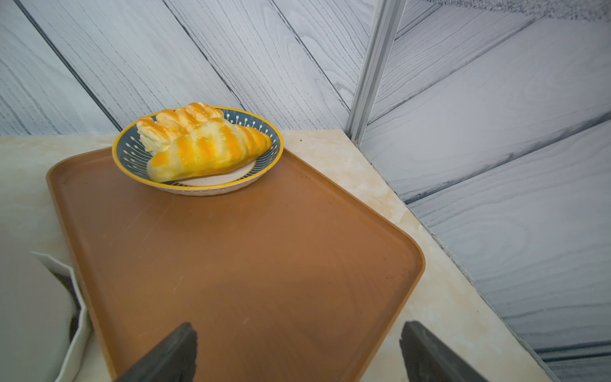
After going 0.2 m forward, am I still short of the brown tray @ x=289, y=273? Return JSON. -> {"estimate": false}
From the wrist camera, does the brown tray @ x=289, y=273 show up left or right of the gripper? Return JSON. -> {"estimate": "left"}
